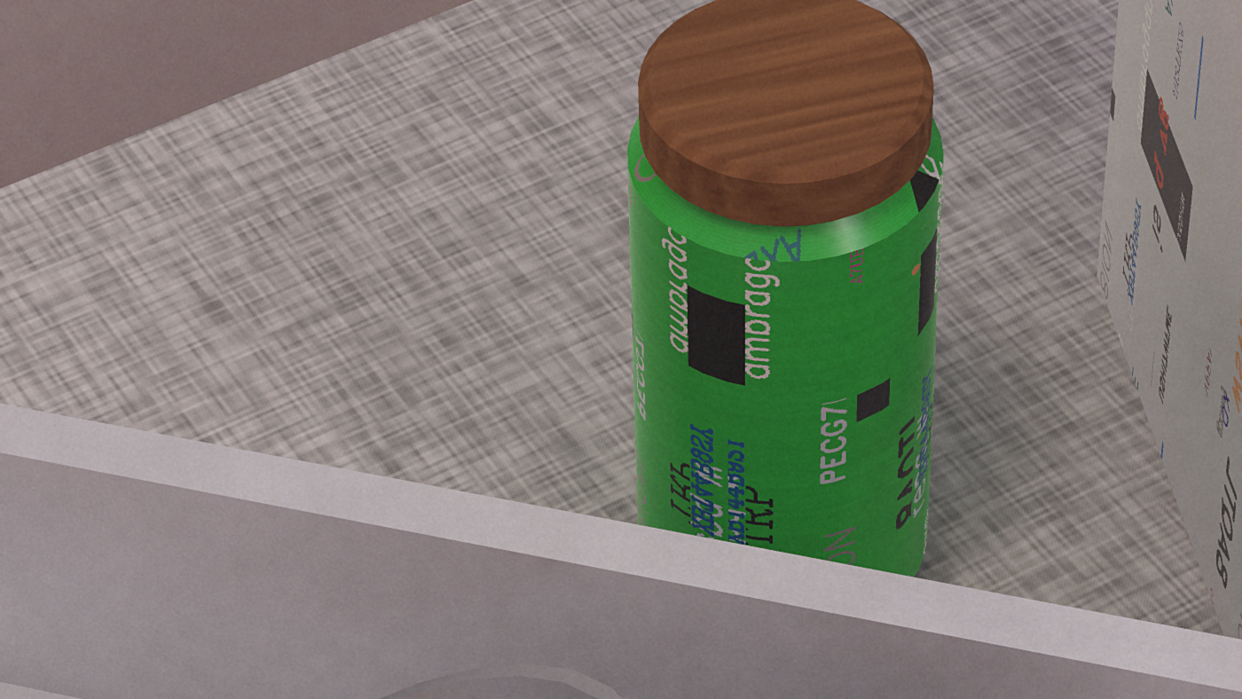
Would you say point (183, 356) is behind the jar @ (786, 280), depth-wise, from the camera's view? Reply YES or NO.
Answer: YES
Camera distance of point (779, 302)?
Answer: 817 mm
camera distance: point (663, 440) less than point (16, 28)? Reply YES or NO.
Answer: YES
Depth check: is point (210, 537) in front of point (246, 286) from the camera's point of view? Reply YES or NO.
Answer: YES
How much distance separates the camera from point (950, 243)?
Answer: 979 mm
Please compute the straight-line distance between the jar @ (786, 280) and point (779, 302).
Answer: 6 mm
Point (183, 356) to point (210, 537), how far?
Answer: 131 mm
